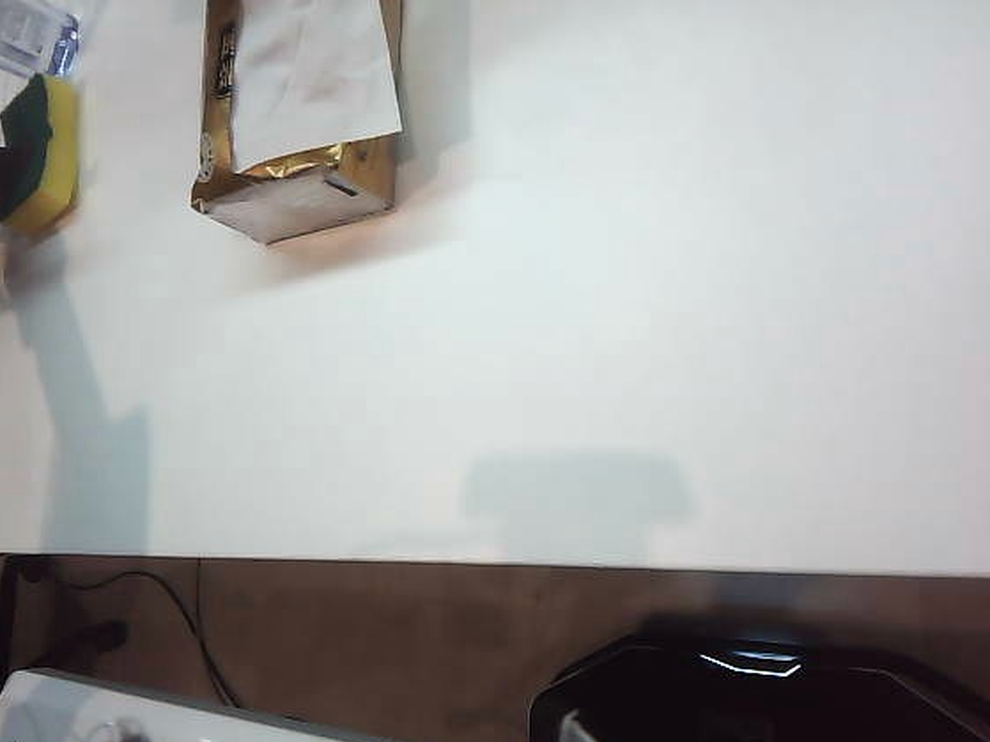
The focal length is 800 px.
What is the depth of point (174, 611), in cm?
161.2
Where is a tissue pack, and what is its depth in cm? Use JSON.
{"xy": [335, 185], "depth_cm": 38.6}
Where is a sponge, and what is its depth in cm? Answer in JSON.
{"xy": [39, 119], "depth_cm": 60.0}
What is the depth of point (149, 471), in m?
0.513
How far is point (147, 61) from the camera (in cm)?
57.4
